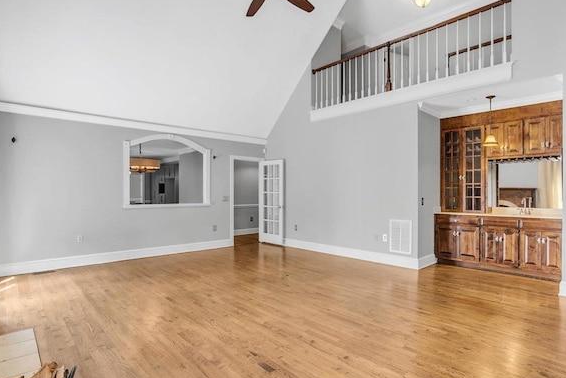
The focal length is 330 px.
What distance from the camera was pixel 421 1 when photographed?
5.58 meters

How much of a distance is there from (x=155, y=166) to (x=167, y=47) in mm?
4743

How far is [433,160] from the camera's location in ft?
18.5

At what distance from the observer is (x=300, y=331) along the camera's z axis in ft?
9.88

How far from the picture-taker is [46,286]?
4.55 m

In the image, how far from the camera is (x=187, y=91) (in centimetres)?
615

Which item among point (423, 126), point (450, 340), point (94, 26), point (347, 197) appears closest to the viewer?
point (450, 340)

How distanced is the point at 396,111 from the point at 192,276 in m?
4.27

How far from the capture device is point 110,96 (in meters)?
5.64

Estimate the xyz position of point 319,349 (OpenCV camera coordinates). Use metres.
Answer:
(0.30, 1.31, 2.66)

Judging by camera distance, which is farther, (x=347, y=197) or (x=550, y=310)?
(x=347, y=197)

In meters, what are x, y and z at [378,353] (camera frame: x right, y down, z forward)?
(0.76, 1.31, 2.58)

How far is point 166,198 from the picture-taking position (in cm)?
1161

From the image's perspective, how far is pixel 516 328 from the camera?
9.77ft

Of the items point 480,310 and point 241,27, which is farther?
point 241,27

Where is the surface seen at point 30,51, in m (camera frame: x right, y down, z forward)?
(-3.44, -1.88, 4.57)

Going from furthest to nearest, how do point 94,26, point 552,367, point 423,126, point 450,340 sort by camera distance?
point 423,126
point 94,26
point 450,340
point 552,367

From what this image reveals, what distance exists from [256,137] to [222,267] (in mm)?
3594

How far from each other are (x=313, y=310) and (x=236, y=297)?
3.31 feet

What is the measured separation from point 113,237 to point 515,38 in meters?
7.08

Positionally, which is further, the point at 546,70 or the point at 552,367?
the point at 546,70

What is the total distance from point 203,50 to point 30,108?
2.85 metres

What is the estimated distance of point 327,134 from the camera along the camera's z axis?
6.66m
